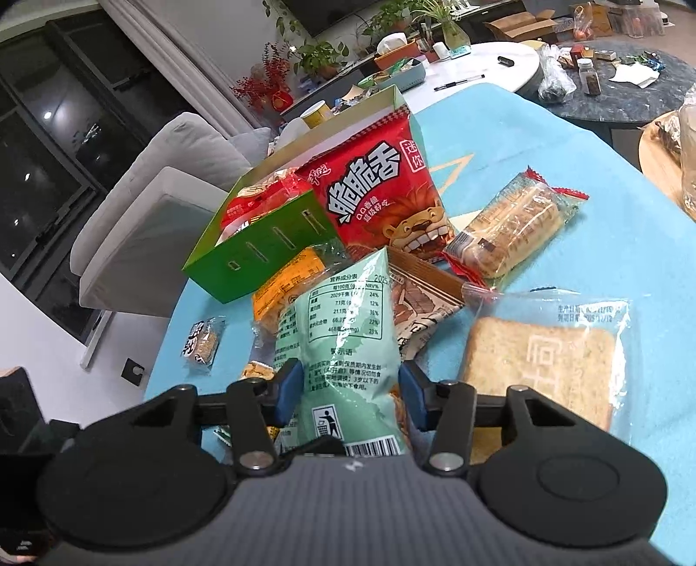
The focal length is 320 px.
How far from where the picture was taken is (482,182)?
243 mm

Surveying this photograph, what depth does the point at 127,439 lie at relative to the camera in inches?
2.04

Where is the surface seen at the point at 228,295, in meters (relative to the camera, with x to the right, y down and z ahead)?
(-0.143, 0.007, 0.358)

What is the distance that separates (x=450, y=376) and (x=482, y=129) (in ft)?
0.87

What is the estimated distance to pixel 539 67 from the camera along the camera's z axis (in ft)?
1.73

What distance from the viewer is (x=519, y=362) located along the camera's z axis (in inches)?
4.63

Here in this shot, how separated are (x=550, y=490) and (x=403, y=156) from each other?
18.8 centimetres

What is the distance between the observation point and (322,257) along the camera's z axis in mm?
253

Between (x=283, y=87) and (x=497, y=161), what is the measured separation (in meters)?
2.34

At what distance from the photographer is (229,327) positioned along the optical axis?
334mm

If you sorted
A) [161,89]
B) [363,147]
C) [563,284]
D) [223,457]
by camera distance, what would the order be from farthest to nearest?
[161,89] → [223,457] → [363,147] → [563,284]

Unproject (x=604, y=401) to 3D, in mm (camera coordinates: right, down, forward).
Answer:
(95, 42, 88)

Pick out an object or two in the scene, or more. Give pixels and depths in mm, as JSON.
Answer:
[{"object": "small cracker pack", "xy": [205, 344], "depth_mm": 307}, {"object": "wrapped layered cake", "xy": [513, 227], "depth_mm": 169}, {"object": "red lion snack bag", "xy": [383, 192], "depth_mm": 201}, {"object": "green box", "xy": [261, 244], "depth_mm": 292}, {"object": "grey sofa", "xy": [152, 218], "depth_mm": 490}, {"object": "blue table", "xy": [566, 144], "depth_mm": 209}]

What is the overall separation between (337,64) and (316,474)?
8.011ft

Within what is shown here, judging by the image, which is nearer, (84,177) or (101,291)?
(101,291)

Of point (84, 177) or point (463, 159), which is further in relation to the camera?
point (84, 177)

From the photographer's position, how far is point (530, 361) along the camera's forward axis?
0.12 m

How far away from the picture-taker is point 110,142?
130.8 cm
